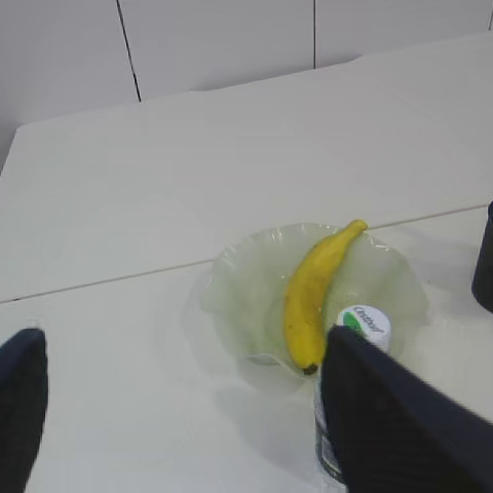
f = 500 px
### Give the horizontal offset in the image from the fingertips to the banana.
13.9 centimeters right or so.

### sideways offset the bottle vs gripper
Roughly 11.7 centimeters right for the bottle.

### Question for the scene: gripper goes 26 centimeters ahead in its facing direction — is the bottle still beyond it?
no

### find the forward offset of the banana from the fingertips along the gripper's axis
About 38.3 centimeters along the axis.

